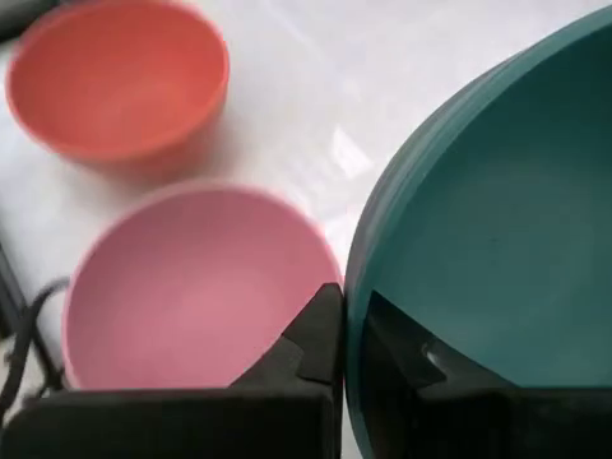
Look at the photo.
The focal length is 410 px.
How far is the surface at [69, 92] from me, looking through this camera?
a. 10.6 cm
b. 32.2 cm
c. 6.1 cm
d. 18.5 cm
b
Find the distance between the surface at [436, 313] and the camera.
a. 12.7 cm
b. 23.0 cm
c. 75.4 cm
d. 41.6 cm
a
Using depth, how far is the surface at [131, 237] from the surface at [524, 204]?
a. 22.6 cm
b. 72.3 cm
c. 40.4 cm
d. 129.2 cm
a
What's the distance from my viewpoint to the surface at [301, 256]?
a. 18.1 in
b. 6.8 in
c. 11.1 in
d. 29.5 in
c
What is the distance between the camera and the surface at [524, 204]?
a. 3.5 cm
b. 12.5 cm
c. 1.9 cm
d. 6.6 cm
b
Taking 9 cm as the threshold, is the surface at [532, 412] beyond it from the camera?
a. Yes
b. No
b
